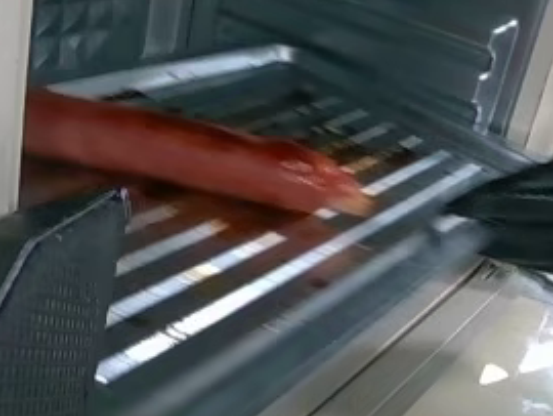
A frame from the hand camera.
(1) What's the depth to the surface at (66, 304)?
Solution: 8.5 centimeters.
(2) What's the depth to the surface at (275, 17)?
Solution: 40.6 centimeters.
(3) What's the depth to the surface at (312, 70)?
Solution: 40.2 centimeters.
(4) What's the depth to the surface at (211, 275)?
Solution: 22.1 centimeters.
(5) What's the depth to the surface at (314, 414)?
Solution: 27.5 centimeters.
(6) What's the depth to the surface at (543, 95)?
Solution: 34.3 centimeters.
